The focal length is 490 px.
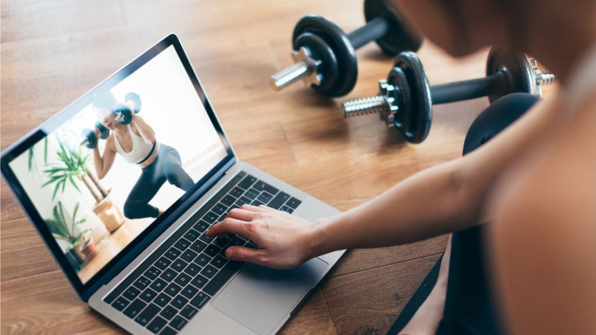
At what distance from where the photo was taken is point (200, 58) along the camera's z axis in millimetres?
1188

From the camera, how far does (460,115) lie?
110cm

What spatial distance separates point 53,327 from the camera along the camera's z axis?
701 mm

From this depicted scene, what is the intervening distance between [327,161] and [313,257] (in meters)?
0.29

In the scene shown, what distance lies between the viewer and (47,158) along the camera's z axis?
631 millimetres

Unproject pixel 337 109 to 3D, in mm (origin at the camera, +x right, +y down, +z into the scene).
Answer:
(90, -132, 1106)

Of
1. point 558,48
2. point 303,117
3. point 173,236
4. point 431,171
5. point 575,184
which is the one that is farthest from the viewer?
point 303,117

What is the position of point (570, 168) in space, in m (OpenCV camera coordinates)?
(0.20, 0.00, 0.36)

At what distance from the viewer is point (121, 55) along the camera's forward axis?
1.16 metres

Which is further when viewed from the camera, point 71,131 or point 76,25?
point 76,25

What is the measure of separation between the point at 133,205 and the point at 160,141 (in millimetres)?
111

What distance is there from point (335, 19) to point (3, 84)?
0.82 m

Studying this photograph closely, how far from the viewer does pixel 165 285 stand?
71cm

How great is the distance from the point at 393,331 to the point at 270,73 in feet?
2.26

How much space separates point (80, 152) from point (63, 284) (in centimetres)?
23

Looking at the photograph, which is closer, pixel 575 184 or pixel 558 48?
pixel 575 184

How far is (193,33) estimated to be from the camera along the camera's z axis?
1.25 metres

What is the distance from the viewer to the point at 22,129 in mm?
961

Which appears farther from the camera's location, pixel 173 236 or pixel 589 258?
pixel 173 236

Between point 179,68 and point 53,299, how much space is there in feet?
1.33

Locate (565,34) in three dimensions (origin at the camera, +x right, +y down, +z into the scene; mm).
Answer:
(231, -115, 421)

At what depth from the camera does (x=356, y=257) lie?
32.2 inches

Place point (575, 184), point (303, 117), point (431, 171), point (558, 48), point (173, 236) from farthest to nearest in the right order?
point (303, 117) > point (173, 236) > point (431, 171) > point (558, 48) > point (575, 184)
